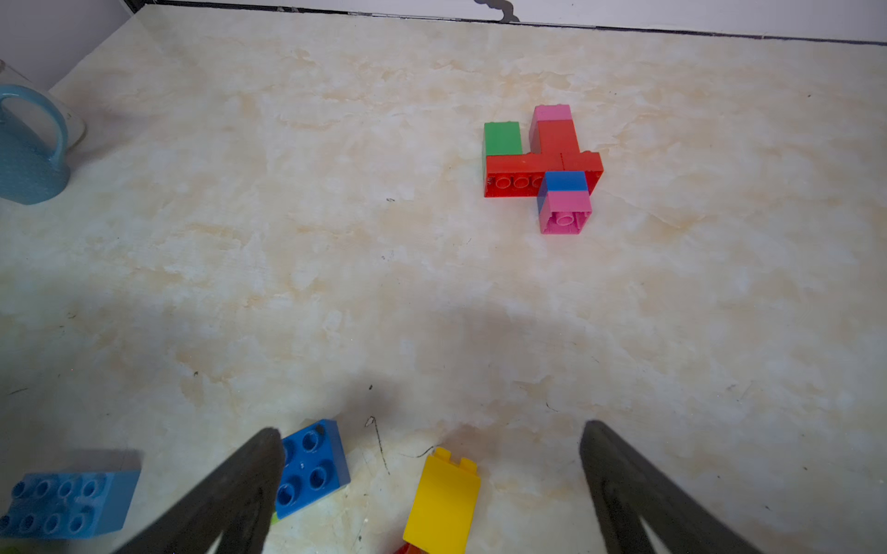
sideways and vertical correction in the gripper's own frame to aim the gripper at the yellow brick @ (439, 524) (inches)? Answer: right 0.1 inches, down 3.9 inches
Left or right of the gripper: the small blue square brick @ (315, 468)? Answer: left
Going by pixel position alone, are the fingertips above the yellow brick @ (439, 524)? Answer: yes
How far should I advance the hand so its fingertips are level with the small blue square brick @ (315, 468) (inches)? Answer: around 1.3 inches
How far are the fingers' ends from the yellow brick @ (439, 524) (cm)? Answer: around 10.3 centimeters
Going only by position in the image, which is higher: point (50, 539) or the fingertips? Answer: the fingertips
